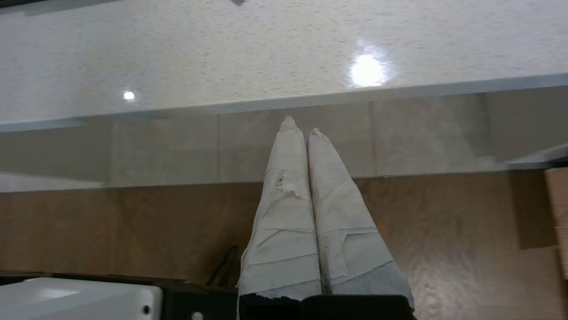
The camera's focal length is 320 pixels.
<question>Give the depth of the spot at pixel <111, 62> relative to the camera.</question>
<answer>That's 0.426 meters.</answer>
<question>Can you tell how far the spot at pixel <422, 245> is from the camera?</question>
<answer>The camera is 1.089 meters from the spot at pixel <422, 245>.</answer>
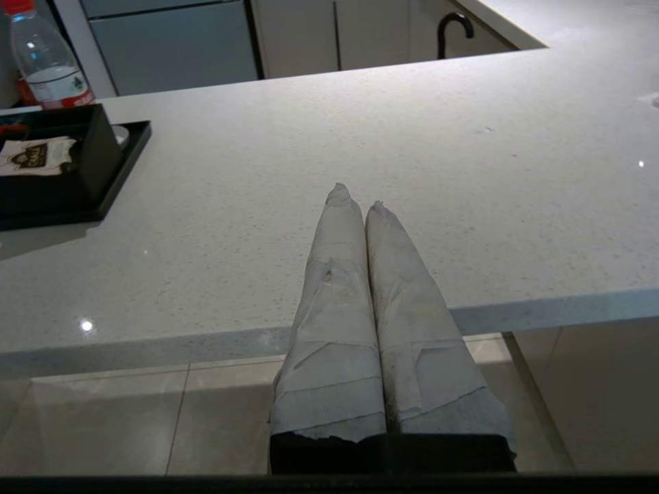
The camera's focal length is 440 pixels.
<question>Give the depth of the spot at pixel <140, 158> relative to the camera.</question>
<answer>That's 0.623 meters.</answer>
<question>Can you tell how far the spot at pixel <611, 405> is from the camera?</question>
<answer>The camera is 0.870 meters from the spot at pixel <611, 405>.</answer>
